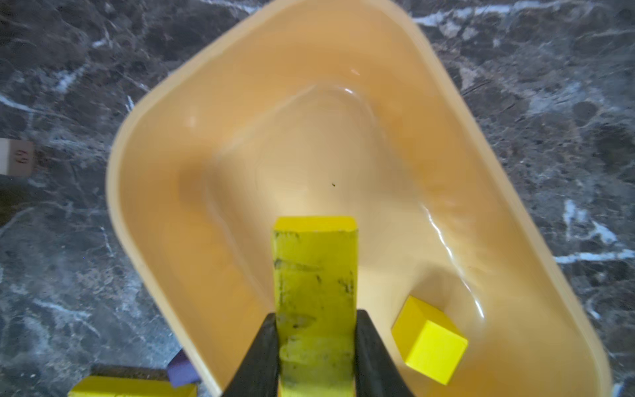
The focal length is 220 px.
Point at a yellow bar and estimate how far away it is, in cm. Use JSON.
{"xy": [314, 268], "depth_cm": 7.5}
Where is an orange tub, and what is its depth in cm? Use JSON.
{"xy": [154, 240], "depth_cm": 11.2}
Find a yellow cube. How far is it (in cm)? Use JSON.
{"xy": [429, 339], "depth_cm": 13.3}
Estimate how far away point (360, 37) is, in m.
0.114
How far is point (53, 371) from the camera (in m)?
0.180
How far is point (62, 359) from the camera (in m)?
0.179
